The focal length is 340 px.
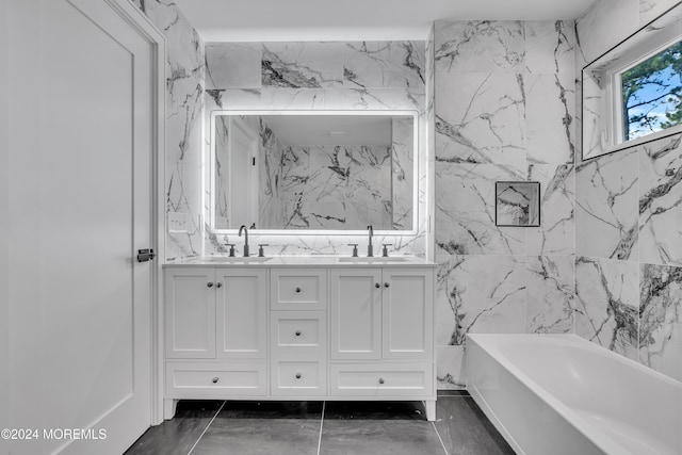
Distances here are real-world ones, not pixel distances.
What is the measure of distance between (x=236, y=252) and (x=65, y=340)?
48.8 inches

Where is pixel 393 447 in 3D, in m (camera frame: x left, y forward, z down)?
(-0.26, 1.66, 1.08)

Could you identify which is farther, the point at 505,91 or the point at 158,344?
the point at 505,91

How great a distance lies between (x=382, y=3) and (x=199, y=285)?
77.7 inches

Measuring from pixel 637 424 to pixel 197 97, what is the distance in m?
3.13

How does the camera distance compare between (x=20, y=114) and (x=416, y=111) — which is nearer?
(x=20, y=114)

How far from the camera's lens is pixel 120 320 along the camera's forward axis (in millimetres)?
1598

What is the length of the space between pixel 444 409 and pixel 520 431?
55 centimetres

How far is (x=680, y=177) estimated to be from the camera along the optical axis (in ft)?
4.91

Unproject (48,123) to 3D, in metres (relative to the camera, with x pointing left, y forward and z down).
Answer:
(1.05, 1.21, -0.38)

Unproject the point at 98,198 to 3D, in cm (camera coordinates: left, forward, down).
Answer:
(104, 144, -12)

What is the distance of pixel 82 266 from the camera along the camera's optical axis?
1.37 meters

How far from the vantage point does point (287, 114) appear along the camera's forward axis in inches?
96.5

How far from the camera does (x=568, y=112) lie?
7.25ft

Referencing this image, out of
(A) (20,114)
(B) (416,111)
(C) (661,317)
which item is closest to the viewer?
(A) (20,114)

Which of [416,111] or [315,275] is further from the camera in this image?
[416,111]

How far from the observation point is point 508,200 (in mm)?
2246

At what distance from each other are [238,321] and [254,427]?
0.57 meters

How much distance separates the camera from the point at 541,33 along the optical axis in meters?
2.22

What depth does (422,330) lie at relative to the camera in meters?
1.88

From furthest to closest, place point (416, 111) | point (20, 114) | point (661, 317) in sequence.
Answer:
point (416, 111) > point (661, 317) > point (20, 114)

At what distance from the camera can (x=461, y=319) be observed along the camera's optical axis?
2.21m

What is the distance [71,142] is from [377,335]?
166 centimetres
